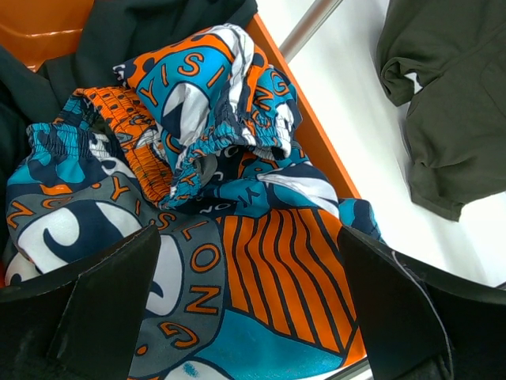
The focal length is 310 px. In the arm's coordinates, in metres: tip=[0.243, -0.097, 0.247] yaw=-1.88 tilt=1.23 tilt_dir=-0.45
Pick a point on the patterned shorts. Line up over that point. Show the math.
Patterned shorts: at (237, 261)
Where the gripper would land: (220, 247)
Gap right in the picture: about 0.010 m
Gap up in the picture: about -0.009 m
Picture right, in the arm's axes = (cos(yaw), sin(yaw)) = (cos(-1.88), sin(-1.88)) = (-0.304, -0.953)
Picture up, in the arm's axes = (-sin(yaw), cos(yaw)) = (0.953, -0.304)
Move = gap right * picture right + gap up * picture up = 0.010 * (-0.304, -0.953) + (-0.009) * (0.953, -0.304) = (-0.012, -0.007) m
Goal = tip + move = (0.243, -0.097) + (-0.012, -0.007) = (0.231, -0.104) m
Length of the move = sqrt((-0.012)^2 + (-0.007)^2) = 0.014 m
Lined up already (within 0.02 m)? 0.014 < 0.02, so yes
